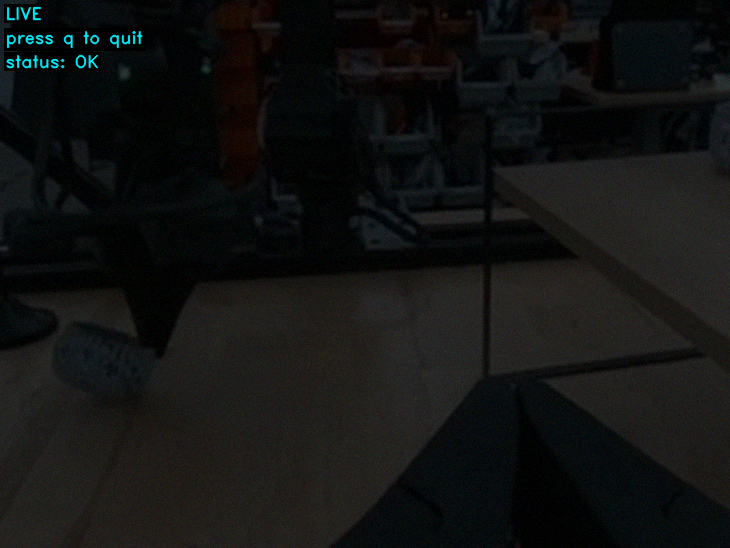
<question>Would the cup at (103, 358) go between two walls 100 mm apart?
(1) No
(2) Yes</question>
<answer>(2)</answer>
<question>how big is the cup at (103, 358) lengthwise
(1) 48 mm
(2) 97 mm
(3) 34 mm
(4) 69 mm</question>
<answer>(4)</answer>
